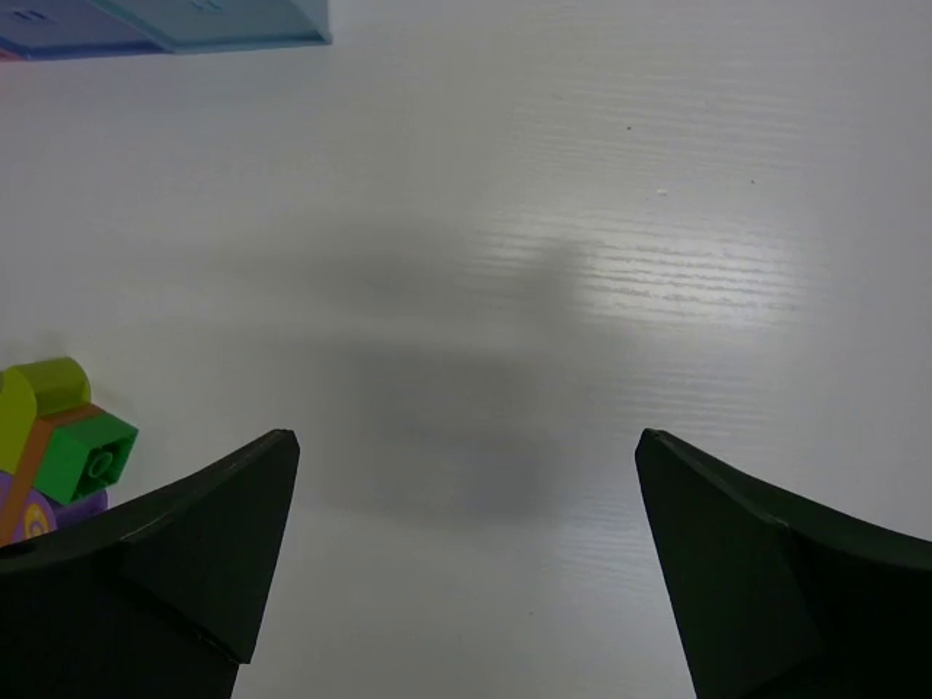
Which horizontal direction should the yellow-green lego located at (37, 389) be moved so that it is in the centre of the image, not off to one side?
right

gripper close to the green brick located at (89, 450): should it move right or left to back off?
right

